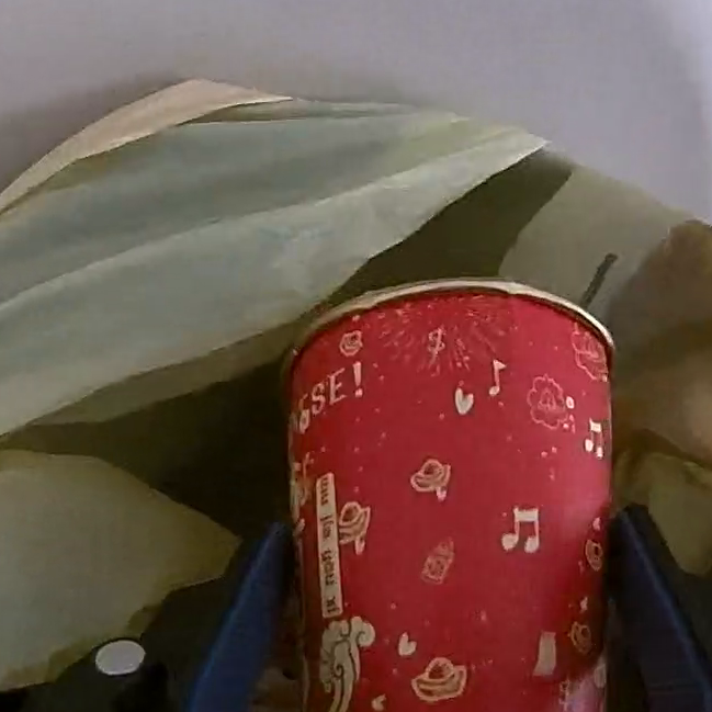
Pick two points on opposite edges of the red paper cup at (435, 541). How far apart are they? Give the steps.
True span ≈ 5.1 cm
Endpoints: (296, 541), (603, 541)
Apparent span = 603 - 296 = 307 px
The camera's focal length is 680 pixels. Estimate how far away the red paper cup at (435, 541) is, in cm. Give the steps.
Distance from the camera = focal length · true span / apparent span = 680 · 5.1 / 307 = 11.3 cm
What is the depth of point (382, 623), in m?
0.095
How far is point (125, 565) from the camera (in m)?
0.102
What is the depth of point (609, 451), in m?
0.120
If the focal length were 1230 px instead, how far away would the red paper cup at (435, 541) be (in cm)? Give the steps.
Distance from the camera = focal length · true span / apparent span = 1230 · 5.1 / 307 = 20.4 cm
